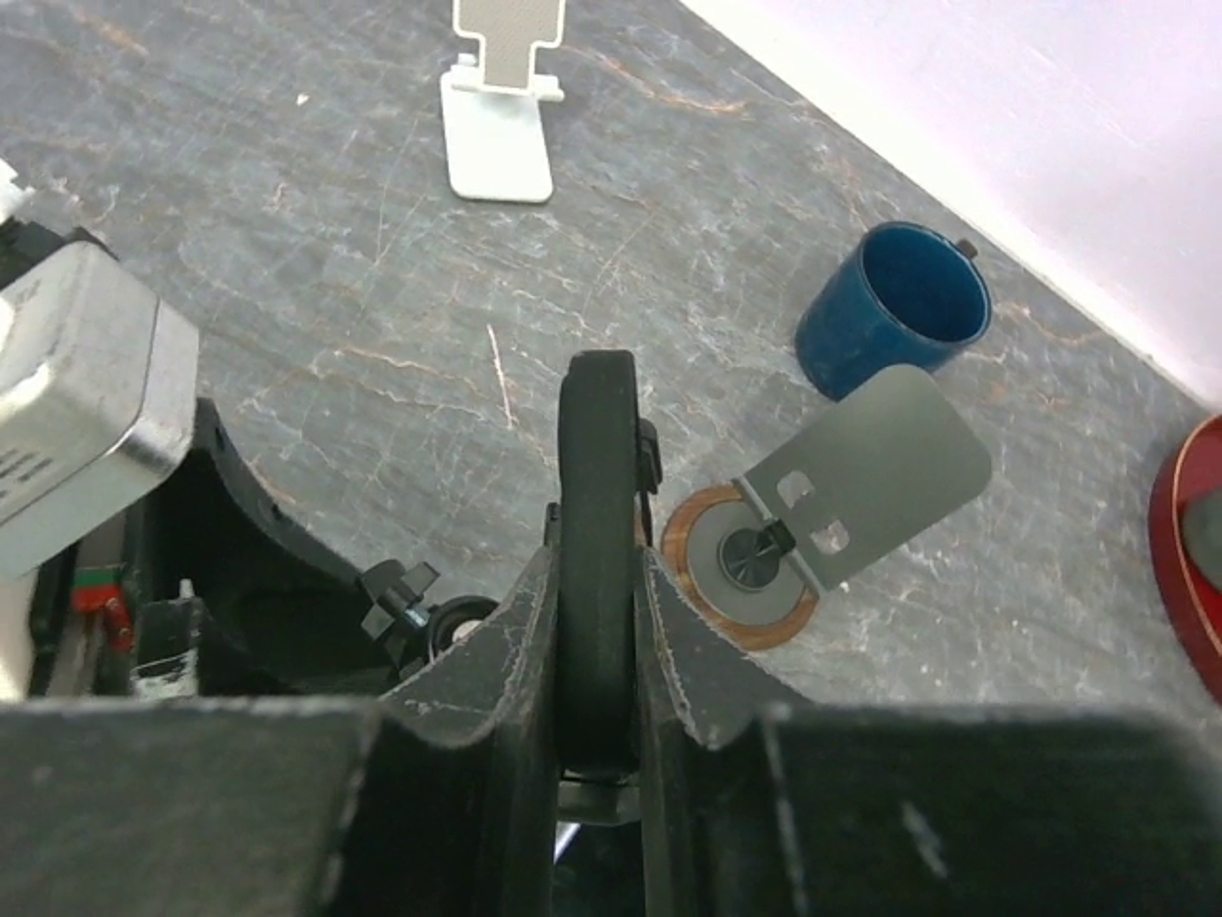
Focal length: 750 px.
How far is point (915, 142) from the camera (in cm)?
61.1
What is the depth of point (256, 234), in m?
0.423
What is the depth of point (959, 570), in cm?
45.6
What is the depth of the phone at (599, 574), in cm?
13.6
